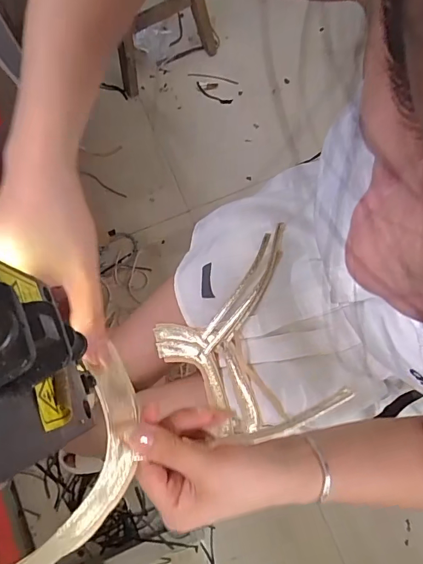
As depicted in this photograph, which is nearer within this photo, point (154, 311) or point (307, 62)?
point (154, 311)

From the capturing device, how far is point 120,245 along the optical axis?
1.205 meters

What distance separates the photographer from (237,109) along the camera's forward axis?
1.330m

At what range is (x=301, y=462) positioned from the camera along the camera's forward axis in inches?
12.77

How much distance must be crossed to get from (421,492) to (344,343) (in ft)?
0.534

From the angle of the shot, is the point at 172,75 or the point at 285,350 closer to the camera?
the point at 285,350

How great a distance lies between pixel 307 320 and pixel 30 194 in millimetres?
354

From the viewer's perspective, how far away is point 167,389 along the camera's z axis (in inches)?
24.50

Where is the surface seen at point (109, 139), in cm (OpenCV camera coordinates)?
(-30.6, -43.0, 125.3)

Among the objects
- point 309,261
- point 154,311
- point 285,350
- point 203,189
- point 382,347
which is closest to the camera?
point 382,347

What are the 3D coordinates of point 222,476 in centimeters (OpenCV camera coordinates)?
(0.7, 12.7, 27.2)

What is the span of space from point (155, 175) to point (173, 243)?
217 millimetres

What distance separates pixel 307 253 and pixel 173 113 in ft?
3.197

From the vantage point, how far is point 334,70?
1.339 meters

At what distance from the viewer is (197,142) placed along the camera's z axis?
4.259 feet

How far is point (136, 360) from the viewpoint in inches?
25.05

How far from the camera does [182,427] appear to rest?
0.927ft

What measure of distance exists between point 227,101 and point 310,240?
991mm

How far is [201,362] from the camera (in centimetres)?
59.2

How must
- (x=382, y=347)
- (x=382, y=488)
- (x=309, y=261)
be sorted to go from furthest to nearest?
(x=309, y=261) → (x=382, y=488) → (x=382, y=347)

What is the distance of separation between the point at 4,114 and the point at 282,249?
0.381 meters

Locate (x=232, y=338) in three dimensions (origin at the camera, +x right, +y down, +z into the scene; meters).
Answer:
(0.031, 0.082, 0.605)

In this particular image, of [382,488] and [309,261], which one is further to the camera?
[309,261]
